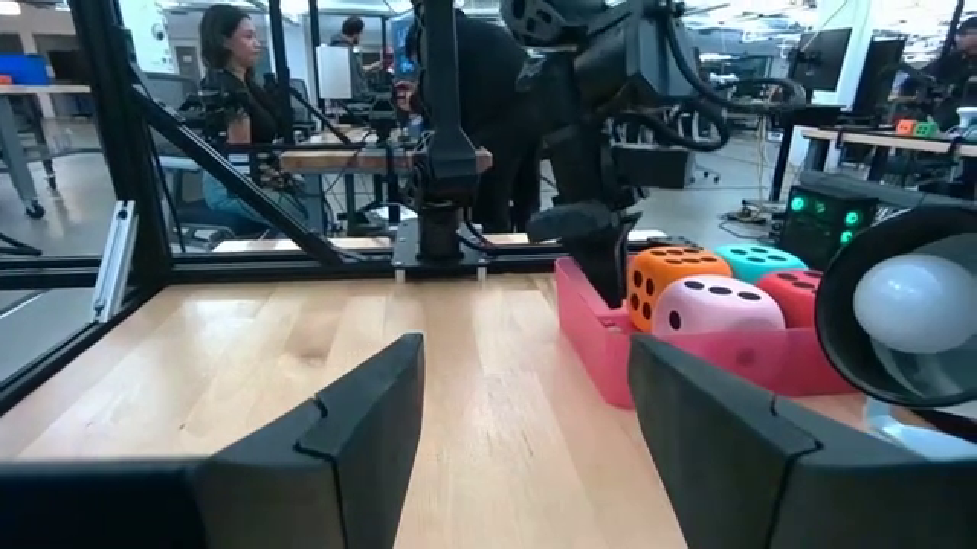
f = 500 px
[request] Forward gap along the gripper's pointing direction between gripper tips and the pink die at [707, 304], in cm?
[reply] Measured along the approach axis, the fingertips are short of the pink die at [707, 304] by 26.3 centimeters.
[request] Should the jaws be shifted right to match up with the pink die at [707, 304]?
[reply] Yes.
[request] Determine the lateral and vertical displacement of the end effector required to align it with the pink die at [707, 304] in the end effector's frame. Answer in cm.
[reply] To line the gripper up with the pink die at [707, 304] in its own frame, it should move 16.4 centimeters to the right and 10.8 centimeters down.
